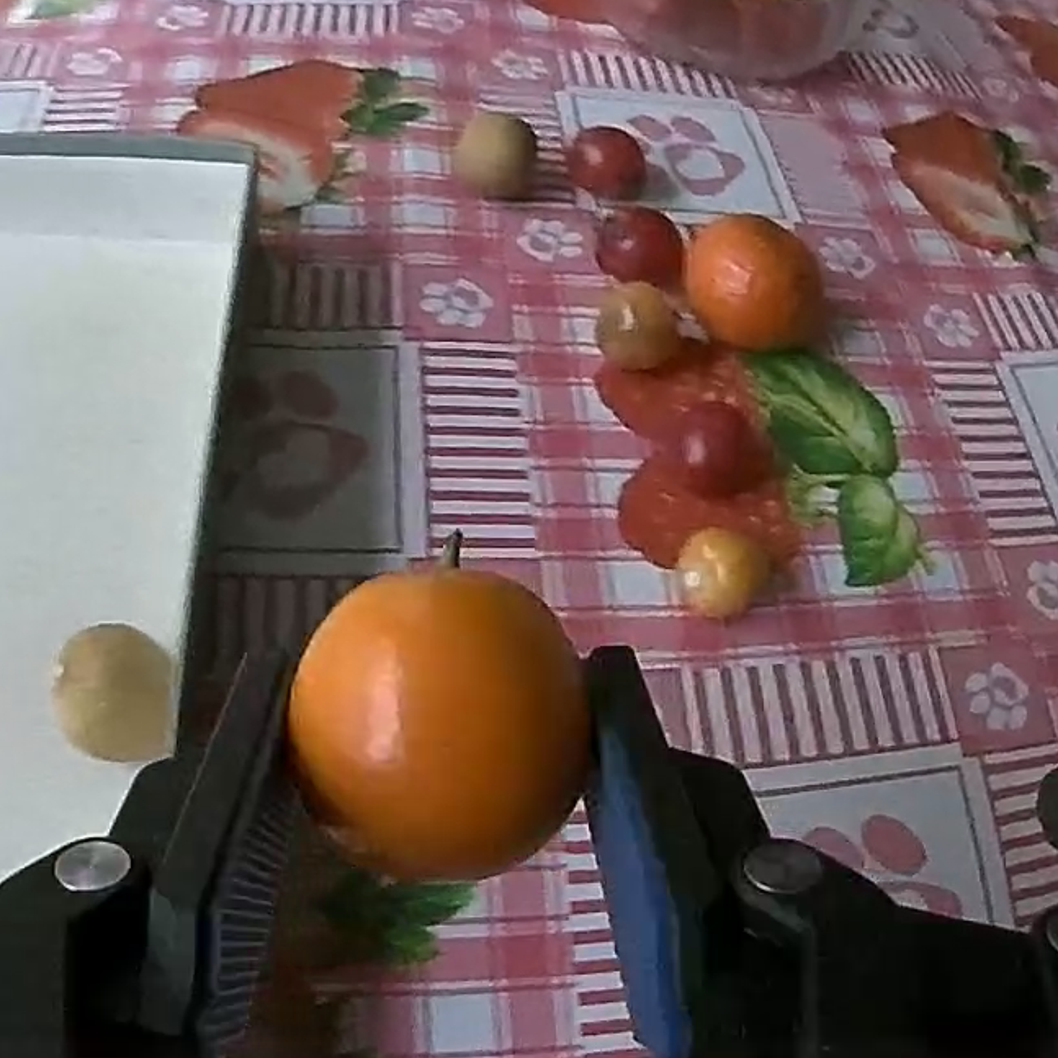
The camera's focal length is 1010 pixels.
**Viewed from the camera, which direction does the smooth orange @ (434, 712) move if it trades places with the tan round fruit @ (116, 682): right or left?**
Left

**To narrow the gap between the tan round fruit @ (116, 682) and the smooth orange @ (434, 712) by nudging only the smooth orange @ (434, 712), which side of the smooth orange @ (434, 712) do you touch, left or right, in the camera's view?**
Right

